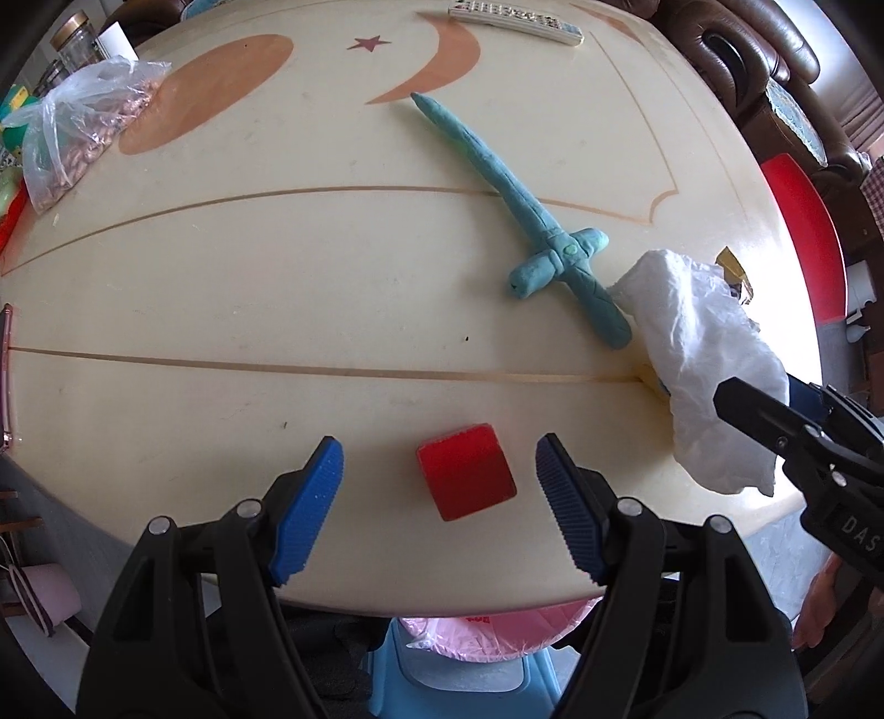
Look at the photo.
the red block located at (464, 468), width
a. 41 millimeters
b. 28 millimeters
b
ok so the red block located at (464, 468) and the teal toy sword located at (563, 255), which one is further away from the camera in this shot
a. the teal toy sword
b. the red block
a
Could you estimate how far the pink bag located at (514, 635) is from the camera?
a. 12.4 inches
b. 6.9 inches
a
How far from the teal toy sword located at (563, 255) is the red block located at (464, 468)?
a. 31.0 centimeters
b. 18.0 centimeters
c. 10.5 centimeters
c
